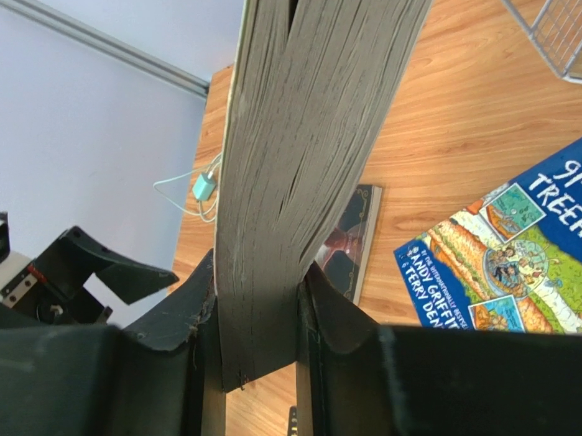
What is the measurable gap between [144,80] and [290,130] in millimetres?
914

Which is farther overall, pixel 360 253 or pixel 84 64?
pixel 84 64

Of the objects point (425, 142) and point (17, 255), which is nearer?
point (17, 255)

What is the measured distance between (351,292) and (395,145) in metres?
0.18

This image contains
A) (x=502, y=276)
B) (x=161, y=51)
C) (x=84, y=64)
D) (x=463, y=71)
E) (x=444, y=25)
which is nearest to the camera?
(x=502, y=276)

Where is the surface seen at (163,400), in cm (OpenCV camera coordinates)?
(-1.7, 2.5, 5.4)

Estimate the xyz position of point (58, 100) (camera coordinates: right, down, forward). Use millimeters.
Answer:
(-471, -238, 779)

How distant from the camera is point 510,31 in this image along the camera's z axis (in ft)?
1.34

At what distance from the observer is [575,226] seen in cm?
31.2

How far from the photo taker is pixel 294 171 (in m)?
0.09

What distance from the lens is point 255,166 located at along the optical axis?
0.293 feet

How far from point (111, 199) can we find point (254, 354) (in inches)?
32.51

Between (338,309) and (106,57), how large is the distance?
3.033 ft

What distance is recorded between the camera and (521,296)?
12.91 inches

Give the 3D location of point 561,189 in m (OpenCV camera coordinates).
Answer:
(0.211, -0.022, 0.325)

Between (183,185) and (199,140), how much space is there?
0.394 feet

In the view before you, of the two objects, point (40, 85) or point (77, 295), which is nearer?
point (77, 295)

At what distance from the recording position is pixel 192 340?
0.07m

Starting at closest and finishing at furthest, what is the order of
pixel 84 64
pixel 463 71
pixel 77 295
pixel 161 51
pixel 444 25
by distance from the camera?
1. pixel 77 295
2. pixel 463 71
3. pixel 444 25
4. pixel 84 64
5. pixel 161 51

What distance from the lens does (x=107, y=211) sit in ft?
2.76

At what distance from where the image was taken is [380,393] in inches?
1.65

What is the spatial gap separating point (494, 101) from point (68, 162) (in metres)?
0.76

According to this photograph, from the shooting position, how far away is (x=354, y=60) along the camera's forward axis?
0.280 ft
